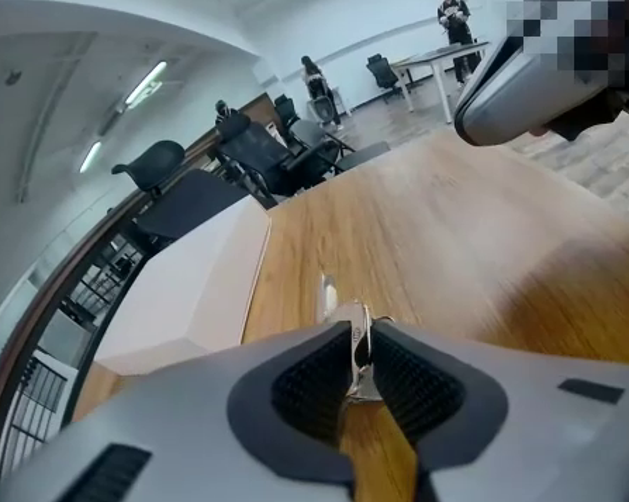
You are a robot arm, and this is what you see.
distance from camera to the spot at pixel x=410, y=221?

0.202 meters

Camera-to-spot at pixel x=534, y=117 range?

0.047 meters

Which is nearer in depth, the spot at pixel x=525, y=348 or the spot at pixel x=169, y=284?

The spot at pixel x=525, y=348

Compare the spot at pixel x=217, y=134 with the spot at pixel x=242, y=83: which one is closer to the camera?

The spot at pixel x=217, y=134

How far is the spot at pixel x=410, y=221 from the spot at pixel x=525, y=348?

0.152 meters

